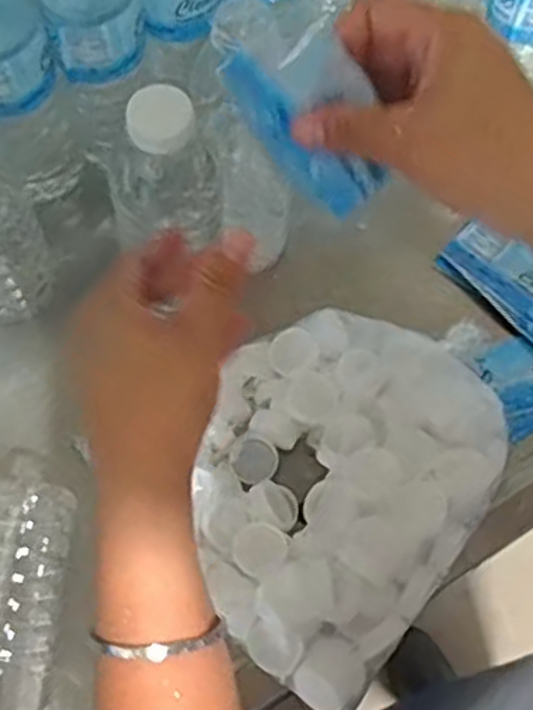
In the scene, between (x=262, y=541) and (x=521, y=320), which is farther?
(x=521, y=320)

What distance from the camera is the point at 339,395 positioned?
1.665ft

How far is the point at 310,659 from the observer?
0.444m

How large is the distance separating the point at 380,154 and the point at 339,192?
0.030 m

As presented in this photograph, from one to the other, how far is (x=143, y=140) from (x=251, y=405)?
0.195 m

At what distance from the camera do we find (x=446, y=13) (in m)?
0.334

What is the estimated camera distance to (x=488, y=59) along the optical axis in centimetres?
32.6

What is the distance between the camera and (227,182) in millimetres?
548

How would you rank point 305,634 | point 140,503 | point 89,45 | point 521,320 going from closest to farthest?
point 140,503, point 305,634, point 89,45, point 521,320

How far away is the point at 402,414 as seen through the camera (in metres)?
0.499

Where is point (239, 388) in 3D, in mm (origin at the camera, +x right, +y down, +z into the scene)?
(-18, 21, 517)

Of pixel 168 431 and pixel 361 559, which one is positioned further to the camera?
pixel 361 559

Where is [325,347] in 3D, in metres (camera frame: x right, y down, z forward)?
(0.036, -0.004, 0.518)

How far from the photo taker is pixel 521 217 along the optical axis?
332mm

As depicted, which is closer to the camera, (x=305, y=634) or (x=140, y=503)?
(x=140, y=503)

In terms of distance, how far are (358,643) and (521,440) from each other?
0.173 meters

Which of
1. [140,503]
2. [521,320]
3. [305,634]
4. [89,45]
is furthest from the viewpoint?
[521,320]

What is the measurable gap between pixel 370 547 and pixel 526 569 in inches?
39.93

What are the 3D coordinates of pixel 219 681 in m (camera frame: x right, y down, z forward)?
(-0.018, 0.127, 0.312)

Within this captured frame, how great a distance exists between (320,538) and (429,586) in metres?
0.067

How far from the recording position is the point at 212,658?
0.315 m

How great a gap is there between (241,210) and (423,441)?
19.2 centimetres

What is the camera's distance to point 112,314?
33.8 centimetres
